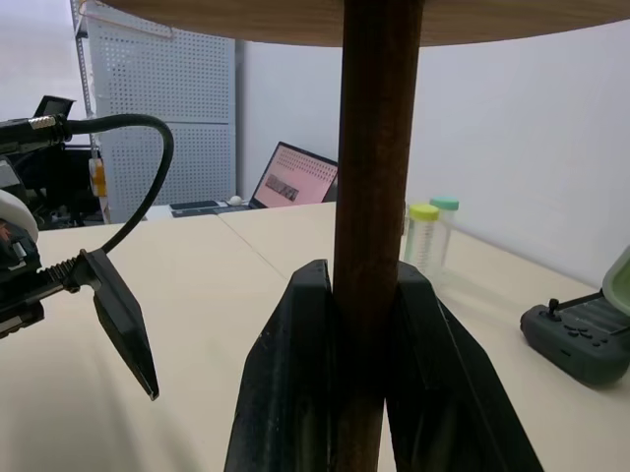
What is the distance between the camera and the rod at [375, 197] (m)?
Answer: That's 0.068 m.
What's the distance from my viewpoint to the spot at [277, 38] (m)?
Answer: It's 0.107 m away.
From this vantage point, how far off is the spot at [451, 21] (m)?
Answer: Looks like 0.082 m.
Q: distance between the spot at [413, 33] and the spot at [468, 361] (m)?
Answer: Straight line: 0.056 m.
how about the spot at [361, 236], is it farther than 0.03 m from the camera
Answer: Yes
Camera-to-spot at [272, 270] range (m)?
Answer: Around 0.505 m.
